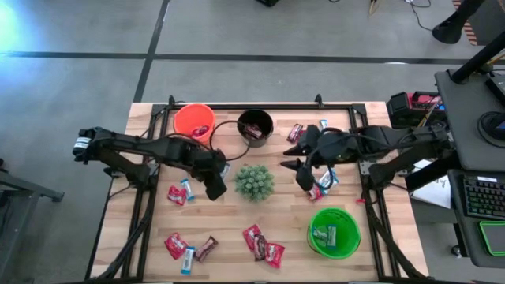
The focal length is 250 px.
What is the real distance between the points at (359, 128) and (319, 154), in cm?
10.8
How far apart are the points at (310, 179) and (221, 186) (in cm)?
27.5
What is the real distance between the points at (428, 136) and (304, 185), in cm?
31.7
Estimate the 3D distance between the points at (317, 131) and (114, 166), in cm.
64.1
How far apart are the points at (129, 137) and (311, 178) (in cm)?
47.7
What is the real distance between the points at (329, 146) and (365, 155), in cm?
8.6
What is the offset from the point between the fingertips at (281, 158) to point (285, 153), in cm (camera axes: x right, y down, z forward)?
1.2, -1.6, 0.3
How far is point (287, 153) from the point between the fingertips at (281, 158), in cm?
2.4
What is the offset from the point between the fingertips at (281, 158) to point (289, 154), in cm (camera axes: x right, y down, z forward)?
2.5, -1.3, 0.2
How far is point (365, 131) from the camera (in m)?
0.588
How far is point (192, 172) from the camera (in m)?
0.727
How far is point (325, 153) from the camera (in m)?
0.616
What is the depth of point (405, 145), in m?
0.602
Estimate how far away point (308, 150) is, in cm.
58.9
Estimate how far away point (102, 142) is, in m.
0.635
